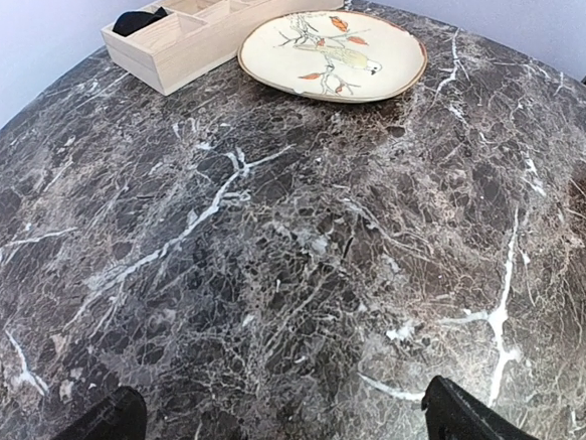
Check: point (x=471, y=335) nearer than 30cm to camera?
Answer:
yes
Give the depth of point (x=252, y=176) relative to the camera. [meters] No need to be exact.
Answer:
about 0.27m
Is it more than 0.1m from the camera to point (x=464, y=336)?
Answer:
yes
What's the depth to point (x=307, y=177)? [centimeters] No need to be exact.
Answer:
about 27cm
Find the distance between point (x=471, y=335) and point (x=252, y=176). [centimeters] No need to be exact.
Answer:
about 20cm
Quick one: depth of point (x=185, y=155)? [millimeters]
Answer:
about 286mm
